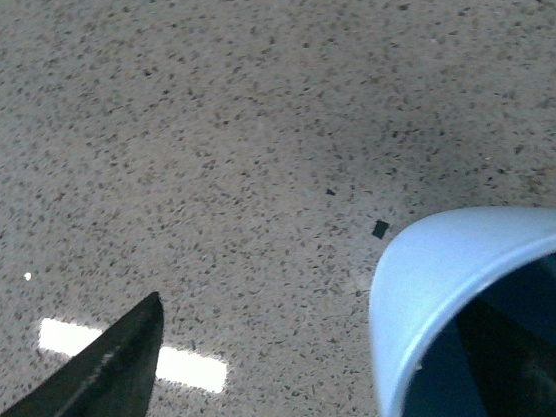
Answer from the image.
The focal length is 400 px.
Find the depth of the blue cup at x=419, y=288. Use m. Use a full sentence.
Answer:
From where the picture was taken, the blue cup at x=419, y=288 is about 0.082 m away.
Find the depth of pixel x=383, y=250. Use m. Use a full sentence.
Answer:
From where the picture was taken, pixel x=383, y=250 is about 0.167 m away.
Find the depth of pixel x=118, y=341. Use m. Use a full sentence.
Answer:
From where the picture was taken, pixel x=118, y=341 is about 0.077 m away.
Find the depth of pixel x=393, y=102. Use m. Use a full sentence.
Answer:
From where the picture was taken, pixel x=393, y=102 is about 0.163 m away.
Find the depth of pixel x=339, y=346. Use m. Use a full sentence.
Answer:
From where the picture was taken, pixel x=339, y=346 is about 0.172 m away.
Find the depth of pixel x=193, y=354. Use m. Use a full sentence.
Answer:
From where the picture was taken, pixel x=193, y=354 is about 0.180 m away.
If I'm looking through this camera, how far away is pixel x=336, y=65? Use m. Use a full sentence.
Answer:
The camera sees pixel x=336, y=65 at a depth of 0.165 m.
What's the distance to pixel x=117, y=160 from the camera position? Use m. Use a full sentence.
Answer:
Pixel x=117, y=160 lies at roughly 0.177 m from the camera.
